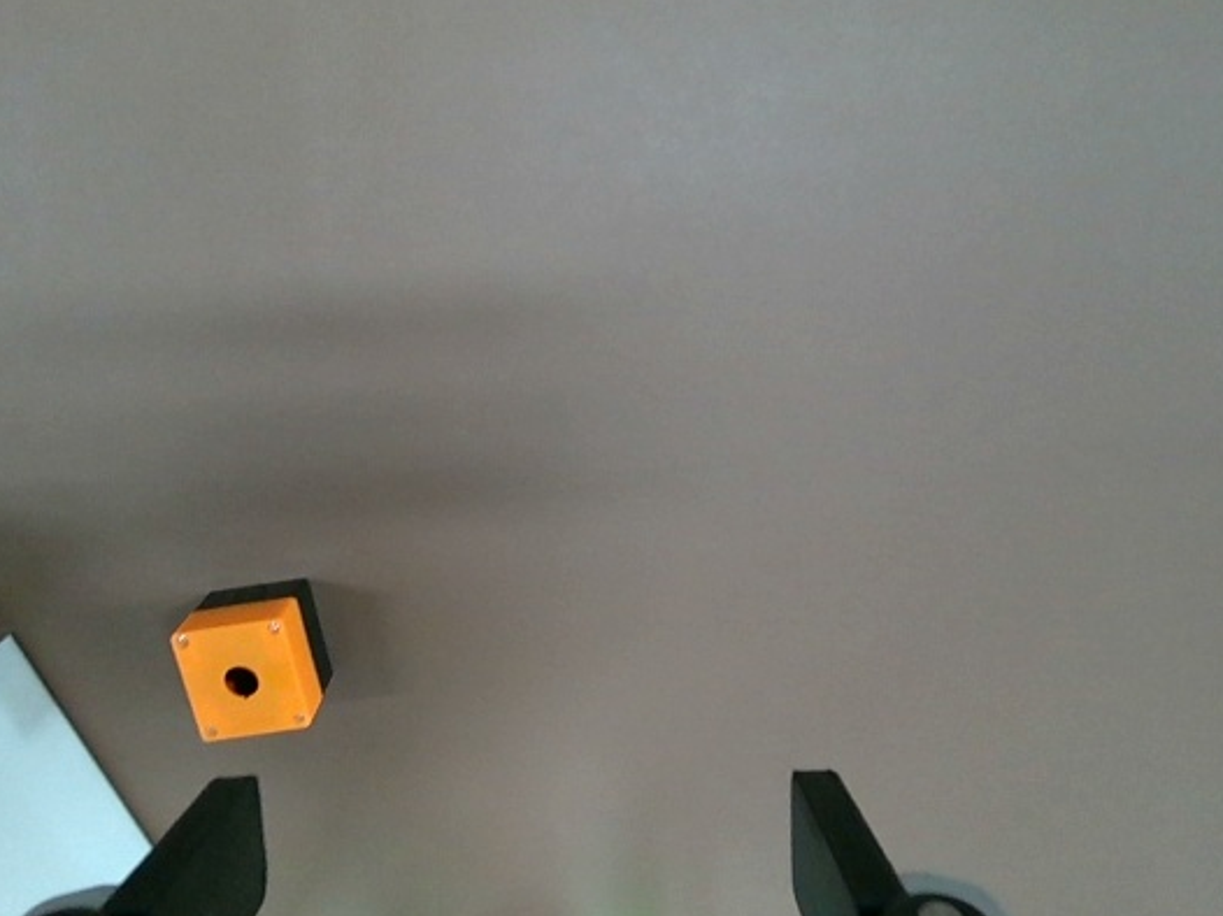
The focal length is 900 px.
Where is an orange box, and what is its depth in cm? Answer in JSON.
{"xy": [247, 652], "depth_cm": 56.1}
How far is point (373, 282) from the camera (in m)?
0.557
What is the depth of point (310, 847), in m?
0.677
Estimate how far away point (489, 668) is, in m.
0.636
